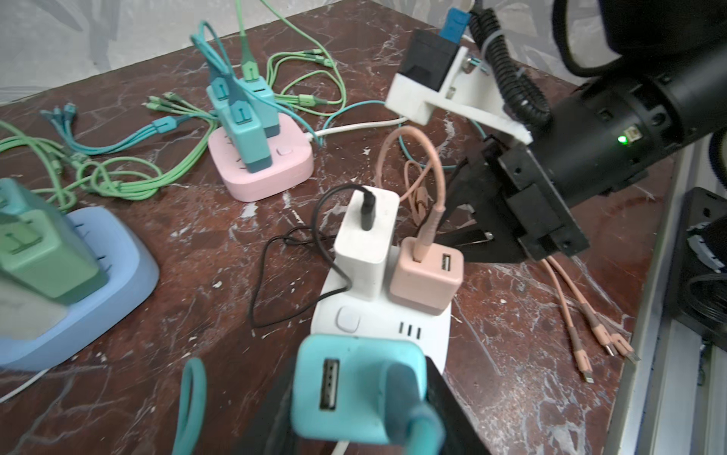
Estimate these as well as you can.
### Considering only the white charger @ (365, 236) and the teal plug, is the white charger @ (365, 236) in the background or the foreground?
the background

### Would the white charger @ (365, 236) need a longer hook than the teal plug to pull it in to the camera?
yes

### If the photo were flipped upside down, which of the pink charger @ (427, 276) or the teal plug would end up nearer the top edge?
the teal plug

